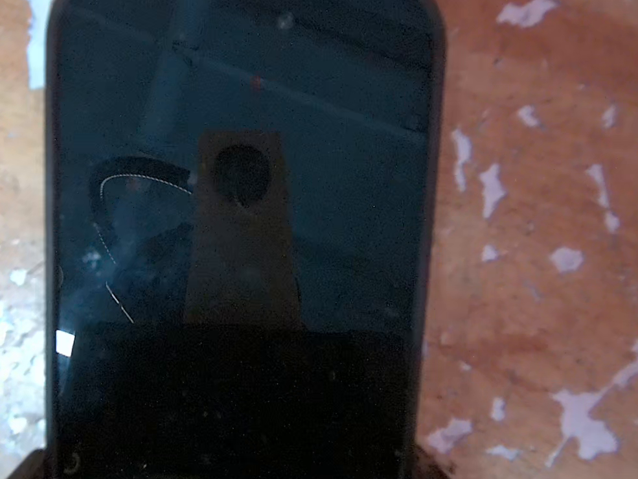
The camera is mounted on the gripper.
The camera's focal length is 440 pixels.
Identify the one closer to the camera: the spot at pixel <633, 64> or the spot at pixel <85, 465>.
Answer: The spot at pixel <85, 465>
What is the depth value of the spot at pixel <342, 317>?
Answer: 9.0 centimetres
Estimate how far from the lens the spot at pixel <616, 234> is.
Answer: 11.0 centimetres
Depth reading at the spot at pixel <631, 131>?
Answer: 10.8 centimetres
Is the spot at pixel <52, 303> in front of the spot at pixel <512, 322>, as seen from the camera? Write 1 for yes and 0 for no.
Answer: 1
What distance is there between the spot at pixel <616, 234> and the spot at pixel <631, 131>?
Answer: 2.1 centimetres
